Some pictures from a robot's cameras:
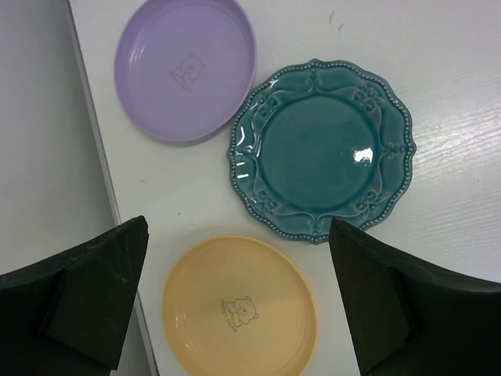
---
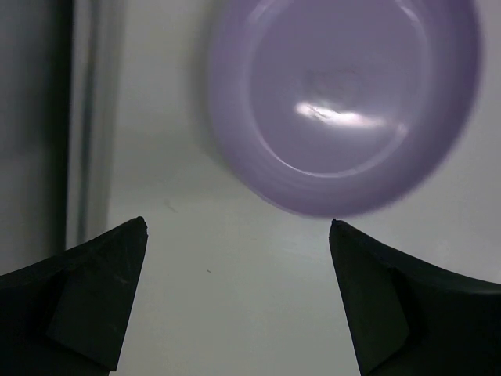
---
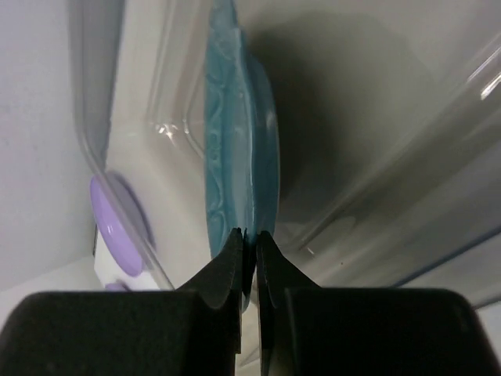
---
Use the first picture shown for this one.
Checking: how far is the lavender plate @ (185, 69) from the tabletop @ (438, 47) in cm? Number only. 29.9
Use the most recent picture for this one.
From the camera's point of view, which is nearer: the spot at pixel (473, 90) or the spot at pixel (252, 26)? spot at pixel (473, 90)
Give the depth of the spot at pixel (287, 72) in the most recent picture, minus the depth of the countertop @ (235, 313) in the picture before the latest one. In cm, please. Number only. -7.5
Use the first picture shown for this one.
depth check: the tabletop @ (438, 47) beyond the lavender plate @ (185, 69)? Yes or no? No.
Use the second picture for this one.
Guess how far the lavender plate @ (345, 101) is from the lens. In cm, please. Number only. 23.1
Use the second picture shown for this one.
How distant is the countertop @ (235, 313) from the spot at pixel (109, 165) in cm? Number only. 17.8
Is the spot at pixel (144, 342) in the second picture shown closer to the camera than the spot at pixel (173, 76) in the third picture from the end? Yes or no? Yes.
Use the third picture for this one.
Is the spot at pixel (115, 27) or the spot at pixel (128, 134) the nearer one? spot at pixel (115, 27)
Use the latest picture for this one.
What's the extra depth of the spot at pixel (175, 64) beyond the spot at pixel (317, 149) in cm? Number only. 9.0
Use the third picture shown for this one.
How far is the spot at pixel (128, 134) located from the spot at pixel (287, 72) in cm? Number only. 30.6
